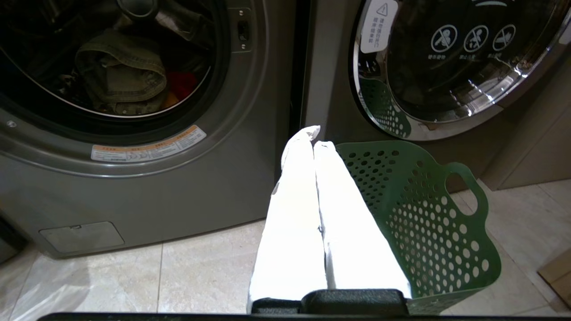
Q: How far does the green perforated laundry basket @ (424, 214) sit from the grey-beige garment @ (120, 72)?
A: 804mm.
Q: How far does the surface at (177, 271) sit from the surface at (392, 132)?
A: 669mm.
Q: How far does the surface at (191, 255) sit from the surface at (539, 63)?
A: 996mm.
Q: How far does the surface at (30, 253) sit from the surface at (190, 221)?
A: 452mm.
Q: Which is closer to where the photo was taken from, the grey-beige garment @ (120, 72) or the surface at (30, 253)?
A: The grey-beige garment @ (120, 72).
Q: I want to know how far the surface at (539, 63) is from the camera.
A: 652mm.
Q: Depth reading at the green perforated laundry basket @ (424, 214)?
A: 710mm.
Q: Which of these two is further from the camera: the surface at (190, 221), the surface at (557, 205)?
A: The surface at (557, 205).
